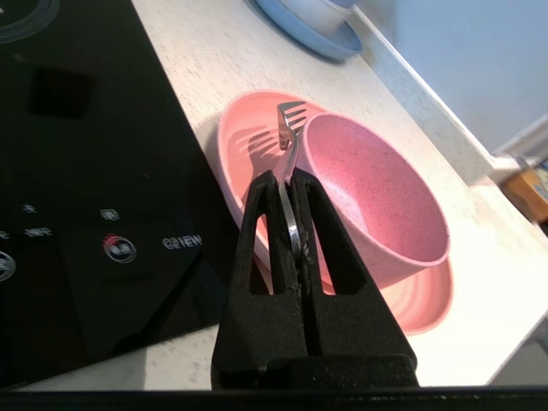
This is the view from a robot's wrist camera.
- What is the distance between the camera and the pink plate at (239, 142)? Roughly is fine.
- Approximately 247mm.
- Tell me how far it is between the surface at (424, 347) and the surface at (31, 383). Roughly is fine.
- Approximately 223mm.
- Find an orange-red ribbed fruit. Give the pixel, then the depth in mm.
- Orange-red ribbed fruit not visible.
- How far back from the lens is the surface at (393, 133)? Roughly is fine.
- Approximately 450mm.
